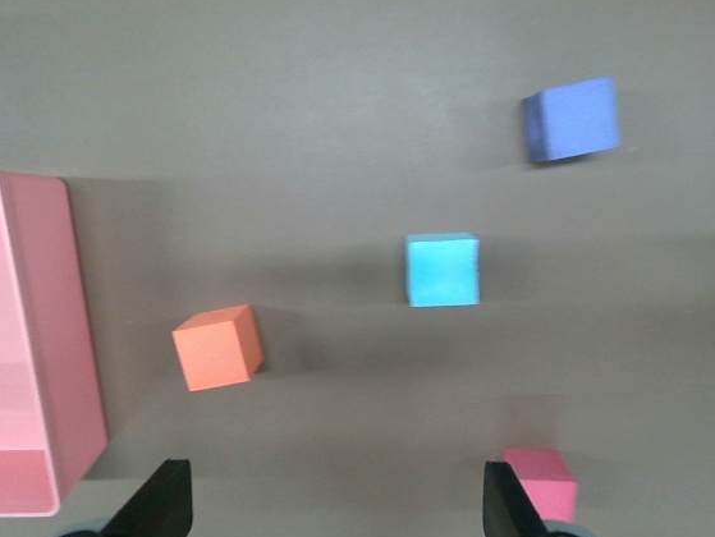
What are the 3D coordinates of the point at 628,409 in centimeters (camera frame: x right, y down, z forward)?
(29.4, 15.3, 52.1)

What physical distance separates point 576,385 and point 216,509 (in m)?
0.431

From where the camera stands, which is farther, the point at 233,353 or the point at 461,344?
the point at 461,344

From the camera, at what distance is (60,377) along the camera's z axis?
1.541 ft

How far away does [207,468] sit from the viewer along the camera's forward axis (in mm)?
560

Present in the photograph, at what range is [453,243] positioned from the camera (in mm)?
439

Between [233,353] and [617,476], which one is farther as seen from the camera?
[617,476]

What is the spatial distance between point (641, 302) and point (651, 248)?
56 mm

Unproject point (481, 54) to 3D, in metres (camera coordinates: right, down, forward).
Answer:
(0.115, -0.198, 0.460)

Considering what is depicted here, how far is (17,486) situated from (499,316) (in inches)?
20.51

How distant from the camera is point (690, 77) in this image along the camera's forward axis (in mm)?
454

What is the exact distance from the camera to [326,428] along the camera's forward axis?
543mm

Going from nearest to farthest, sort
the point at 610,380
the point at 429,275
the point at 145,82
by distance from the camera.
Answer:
the point at 429,275 → the point at 145,82 → the point at 610,380

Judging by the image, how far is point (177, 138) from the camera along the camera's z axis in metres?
0.489

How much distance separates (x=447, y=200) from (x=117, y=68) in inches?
13.33

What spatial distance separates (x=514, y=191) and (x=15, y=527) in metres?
0.692

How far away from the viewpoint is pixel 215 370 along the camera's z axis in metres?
0.468

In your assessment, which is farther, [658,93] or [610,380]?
[610,380]

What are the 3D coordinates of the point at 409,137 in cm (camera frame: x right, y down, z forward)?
(5.0, -12.5, 47.7)

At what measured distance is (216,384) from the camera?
472 millimetres

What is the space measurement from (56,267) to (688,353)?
641 mm

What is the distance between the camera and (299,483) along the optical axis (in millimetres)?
559

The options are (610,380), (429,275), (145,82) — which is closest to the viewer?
(429,275)
